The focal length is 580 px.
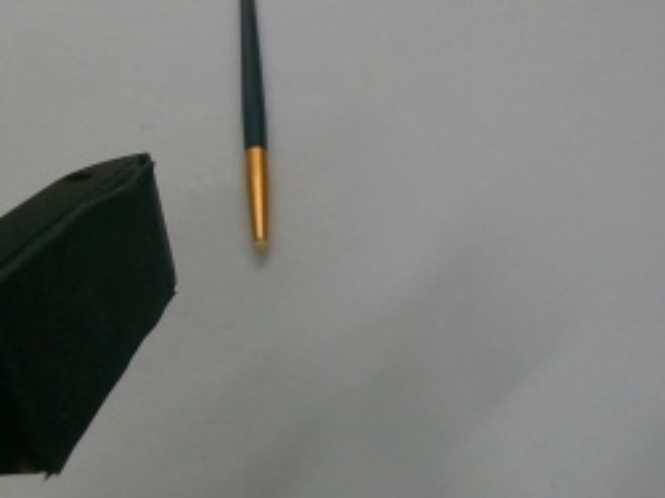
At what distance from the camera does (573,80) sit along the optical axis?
22.5 cm

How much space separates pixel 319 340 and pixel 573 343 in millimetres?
77

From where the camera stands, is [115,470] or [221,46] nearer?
[115,470]

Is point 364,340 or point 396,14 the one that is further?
point 396,14

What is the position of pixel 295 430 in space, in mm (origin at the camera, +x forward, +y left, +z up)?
(157, 9, -48)

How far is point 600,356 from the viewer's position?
6.56 inches

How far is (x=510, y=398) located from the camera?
16.1 cm

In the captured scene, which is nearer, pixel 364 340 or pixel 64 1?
pixel 364 340

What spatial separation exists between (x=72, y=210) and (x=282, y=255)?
4.30 inches

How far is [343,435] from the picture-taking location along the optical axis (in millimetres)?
156

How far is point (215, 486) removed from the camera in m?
0.15

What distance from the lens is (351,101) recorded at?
217 mm

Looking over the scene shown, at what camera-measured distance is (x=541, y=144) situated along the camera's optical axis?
20.8cm

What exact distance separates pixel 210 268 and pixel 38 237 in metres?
0.11

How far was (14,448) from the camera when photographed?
0.07 m

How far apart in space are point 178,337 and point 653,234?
0.16 m

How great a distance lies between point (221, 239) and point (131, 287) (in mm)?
102

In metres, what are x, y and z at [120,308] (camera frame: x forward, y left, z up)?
(0.083, 0.028, -0.008)

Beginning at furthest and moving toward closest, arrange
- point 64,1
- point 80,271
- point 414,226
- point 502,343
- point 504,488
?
point 64,1
point 414,226
point 502,343
point 504,488
point 80,271

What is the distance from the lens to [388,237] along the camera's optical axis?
18.7cm

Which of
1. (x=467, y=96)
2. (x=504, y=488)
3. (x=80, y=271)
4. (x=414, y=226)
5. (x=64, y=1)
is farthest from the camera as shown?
(x=64, y=1)

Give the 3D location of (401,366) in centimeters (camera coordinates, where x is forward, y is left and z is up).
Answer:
(16.5, -2.0, -3.4)

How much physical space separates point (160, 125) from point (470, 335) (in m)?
0.13
